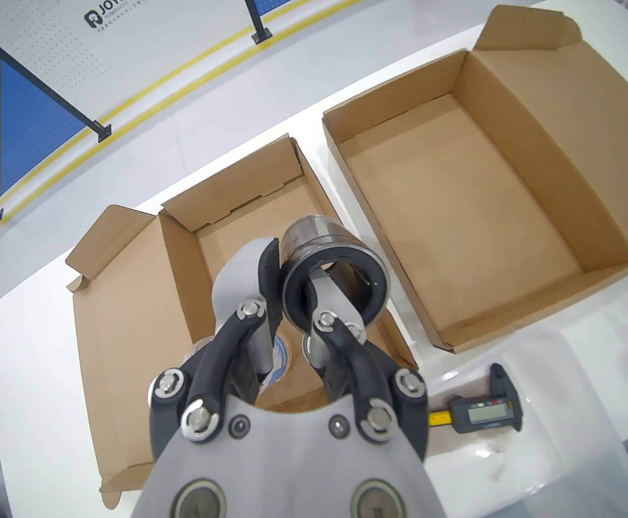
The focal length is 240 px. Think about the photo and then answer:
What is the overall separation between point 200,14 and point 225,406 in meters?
2.269

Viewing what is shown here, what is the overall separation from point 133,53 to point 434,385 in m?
2.367

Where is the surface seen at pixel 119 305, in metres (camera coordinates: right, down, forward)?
(-0.275, 0.068, 0.354)

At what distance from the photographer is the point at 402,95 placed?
319 mm

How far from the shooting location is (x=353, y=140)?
358 millimetres

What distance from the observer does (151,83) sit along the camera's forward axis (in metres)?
1.707

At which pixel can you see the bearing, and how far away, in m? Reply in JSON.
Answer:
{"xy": [320, 238], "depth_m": 0.121}

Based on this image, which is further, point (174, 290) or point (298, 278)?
point (174, 290)

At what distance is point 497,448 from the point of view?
23.4 centimetres

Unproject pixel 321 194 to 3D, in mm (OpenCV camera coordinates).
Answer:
(31, -87, 304)

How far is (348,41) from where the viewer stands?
149.0 cm

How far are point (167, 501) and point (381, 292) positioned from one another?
10.9 centimetres

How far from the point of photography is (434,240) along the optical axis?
30.1 cm

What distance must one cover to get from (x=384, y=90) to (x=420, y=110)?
0.277 feet

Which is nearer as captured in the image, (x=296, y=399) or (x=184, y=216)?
(x=296, y=399)

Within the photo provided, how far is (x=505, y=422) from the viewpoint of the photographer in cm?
22.6

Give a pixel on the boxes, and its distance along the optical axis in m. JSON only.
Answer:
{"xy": [456, 192], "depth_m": 0.308}

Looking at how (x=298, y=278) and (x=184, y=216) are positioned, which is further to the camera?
(x=184, y=216)

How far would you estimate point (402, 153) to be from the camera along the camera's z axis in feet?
1.105
